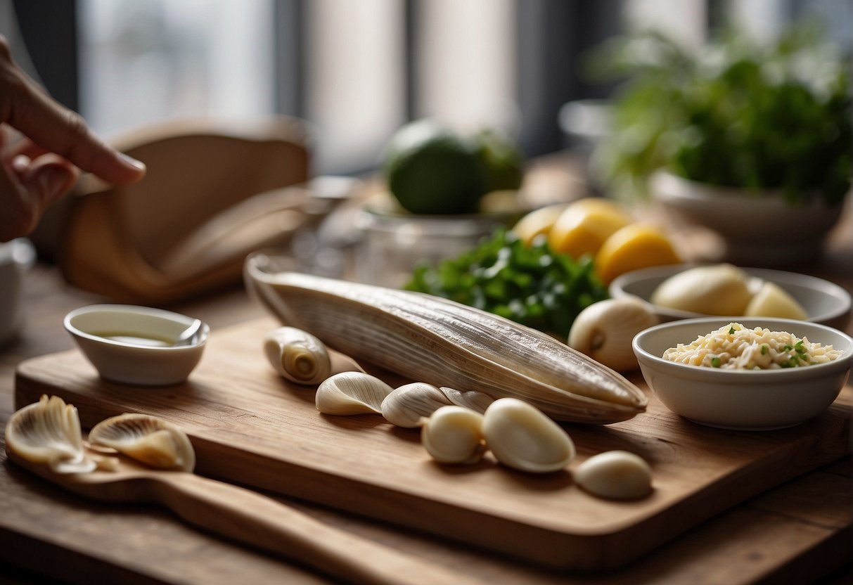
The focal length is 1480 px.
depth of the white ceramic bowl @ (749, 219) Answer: The camera is 112.4 cm from the white ceramic bowl @ (749, 219).
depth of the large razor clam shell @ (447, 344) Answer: The camera is 75.8 cm from the large razor clam shell @ (447, 344).
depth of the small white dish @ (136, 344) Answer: The camera is 80.1 cm from the small white dish @ (136, 344).
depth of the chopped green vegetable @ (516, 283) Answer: The camera is 86.5 cm from the chopped green vegetable @ (516, 283).
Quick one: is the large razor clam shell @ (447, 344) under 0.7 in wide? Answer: nope
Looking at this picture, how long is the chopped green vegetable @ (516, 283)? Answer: Looks like 11.4 cm.
